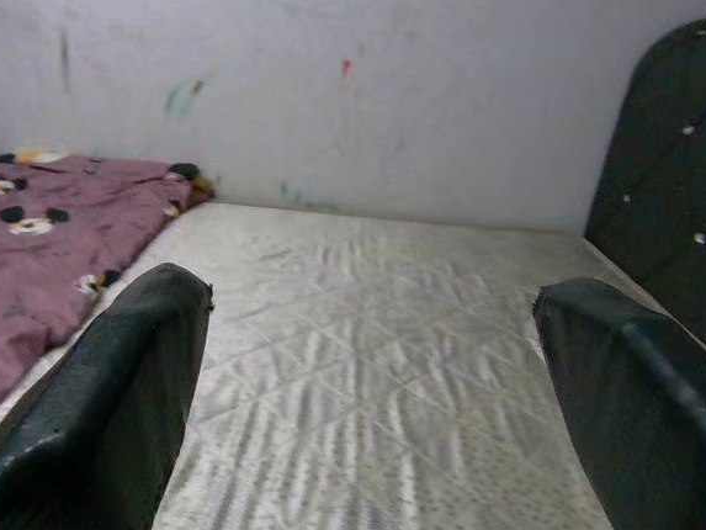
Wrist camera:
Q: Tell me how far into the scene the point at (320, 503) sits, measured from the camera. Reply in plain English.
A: Along the camera's viewing axis, the point at (320, 503) is 546 mm out.
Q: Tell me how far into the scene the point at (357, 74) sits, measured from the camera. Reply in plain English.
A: Along the camera's viewing axis, the point at (357, 74) is 1282 mm out.
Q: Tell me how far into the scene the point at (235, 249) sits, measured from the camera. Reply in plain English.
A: Along the camera's viewing axis, the point at (235, 249) is 1125 mm out.
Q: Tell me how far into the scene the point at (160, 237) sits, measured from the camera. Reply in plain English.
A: Along the camera's viewing axis, the point at (160, 237) is 1150 mm out.
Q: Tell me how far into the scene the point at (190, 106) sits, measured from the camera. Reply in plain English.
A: Along the camera's viewing axis, the point at (190, 106) is 1320 mm out.
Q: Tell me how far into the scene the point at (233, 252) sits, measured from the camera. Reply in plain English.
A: Along the camera's viewing axis, the point at (233, 252) is 1117 mm out.
